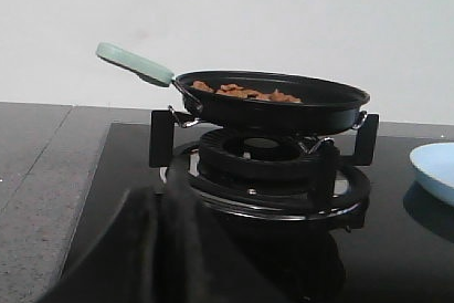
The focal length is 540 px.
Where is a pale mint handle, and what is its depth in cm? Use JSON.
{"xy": [148, 70], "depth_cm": 41.0}
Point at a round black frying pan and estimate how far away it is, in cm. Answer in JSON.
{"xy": [327, 111], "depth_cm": 40.2}
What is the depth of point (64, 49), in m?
0.73
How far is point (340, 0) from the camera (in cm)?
72.2
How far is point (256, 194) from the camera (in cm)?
42.2
